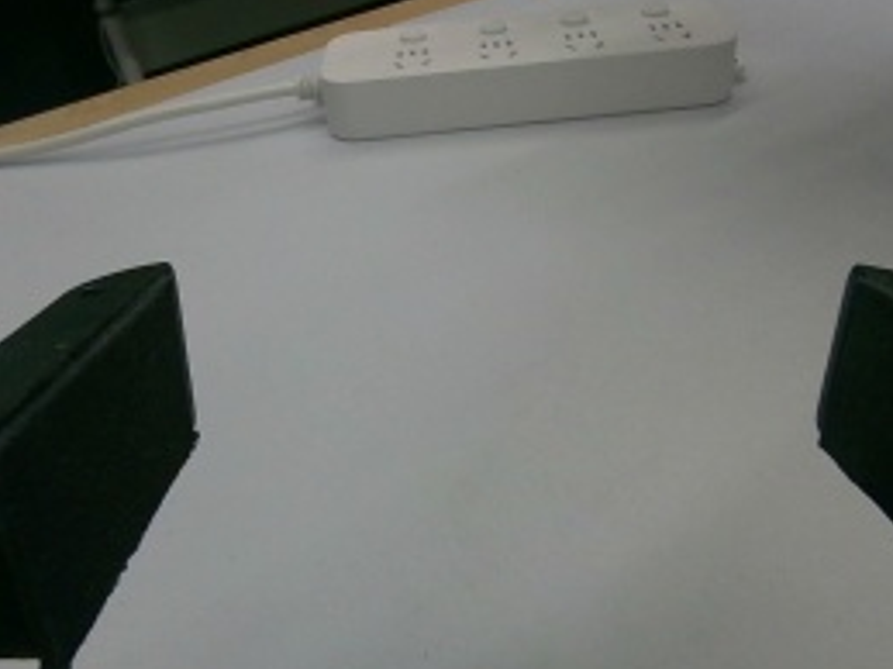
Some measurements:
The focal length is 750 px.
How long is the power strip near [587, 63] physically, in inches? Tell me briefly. Taking its longest dimension, the power strip near [587, 63] measures about 7.8 inches.
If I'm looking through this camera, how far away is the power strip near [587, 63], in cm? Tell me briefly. The depth of the power strip near [587, 63] is 35.7 centimeters.
